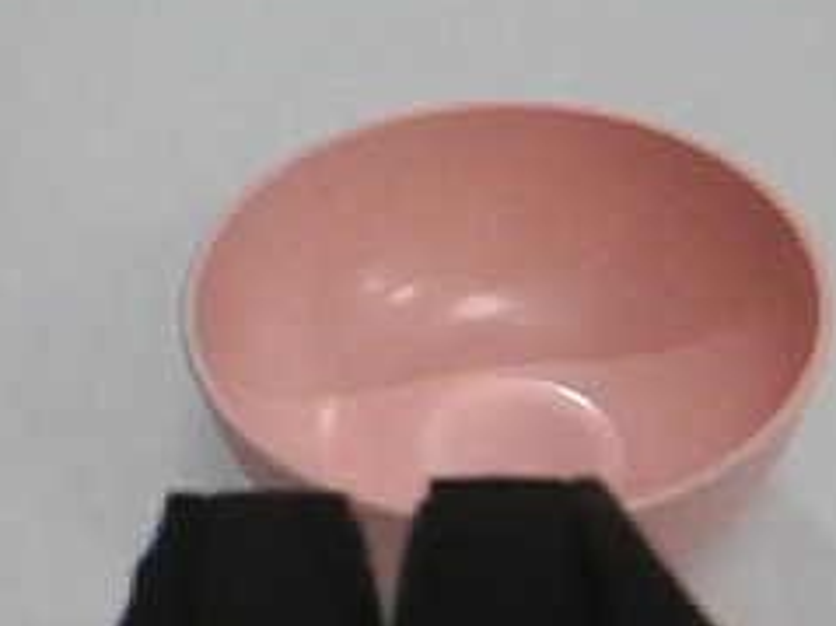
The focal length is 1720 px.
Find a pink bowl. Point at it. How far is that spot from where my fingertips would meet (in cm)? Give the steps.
Where the fingertips would meet: at (392, 617), depth ≈ 11.7 cm
Pink bowl: at (470, 288), depth ≈ 41.6 cm
Forward = object depth - fingertip depth = 41.6 - 11.7 = 29.9 cm
Right of the fingertips ≈ 2.7 cm
Down from the fingertips ≈ 0.3 cm
Total distance = sqrt(forward^2 + right^2 + down^2) = sqrt(29.9^2 + 2.7^2 + 0.3^2) = 30.0 cm
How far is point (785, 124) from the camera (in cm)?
50.0
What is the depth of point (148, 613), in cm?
9.6
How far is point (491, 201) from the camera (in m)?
0.416
